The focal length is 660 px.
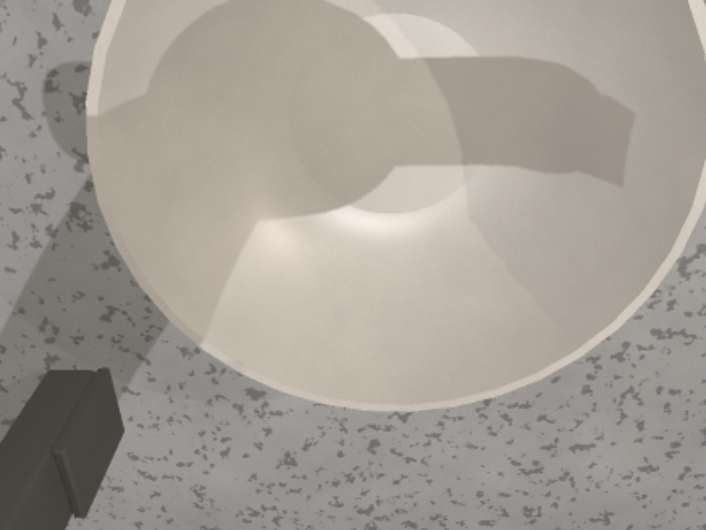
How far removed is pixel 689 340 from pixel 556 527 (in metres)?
0.117

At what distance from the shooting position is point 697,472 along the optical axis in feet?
0.978

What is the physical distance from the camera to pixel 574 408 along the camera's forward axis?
0.921 feet

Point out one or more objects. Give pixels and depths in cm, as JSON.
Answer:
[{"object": "bowl", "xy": [403, 152], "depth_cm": 22.0}]

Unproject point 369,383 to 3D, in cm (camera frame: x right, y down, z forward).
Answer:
(0.5, 3.9, 21.9)

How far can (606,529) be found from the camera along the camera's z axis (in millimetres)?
319

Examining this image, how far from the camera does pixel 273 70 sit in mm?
206

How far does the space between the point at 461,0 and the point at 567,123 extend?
0.049m

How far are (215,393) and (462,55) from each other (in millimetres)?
169

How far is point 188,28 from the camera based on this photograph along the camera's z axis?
0.586 ft

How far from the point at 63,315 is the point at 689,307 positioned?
242mm

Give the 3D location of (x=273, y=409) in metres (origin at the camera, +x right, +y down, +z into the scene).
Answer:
(-0.034, 0.062, 0.286)

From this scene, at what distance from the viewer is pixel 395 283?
0.234 m

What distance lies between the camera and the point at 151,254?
19.4 cm

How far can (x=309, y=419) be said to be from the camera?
0.288 m
